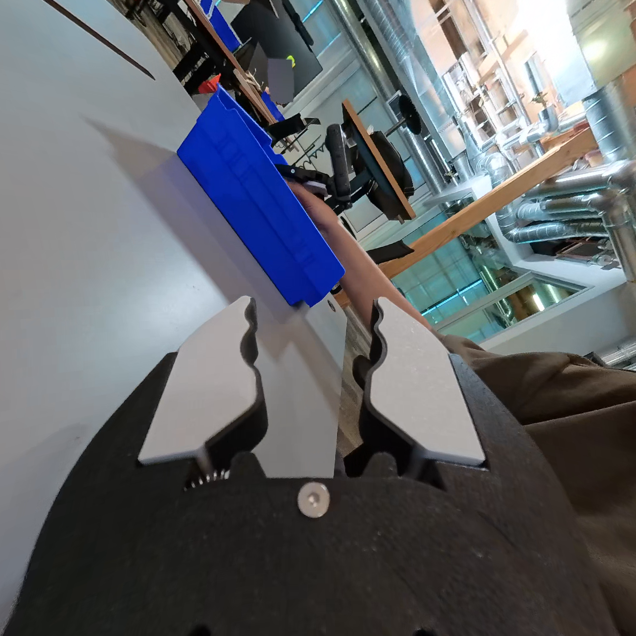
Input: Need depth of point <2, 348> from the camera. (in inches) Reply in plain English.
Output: Measured from the camera, point <2, 348> is 4.4 in away.
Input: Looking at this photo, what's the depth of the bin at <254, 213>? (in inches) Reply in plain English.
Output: The distance from the camera to the bin at <254, 213> comes out to 14.6 in.
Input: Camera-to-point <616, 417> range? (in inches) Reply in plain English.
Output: In this image, the depth of point <616, 417> is roughly 10.7 in.
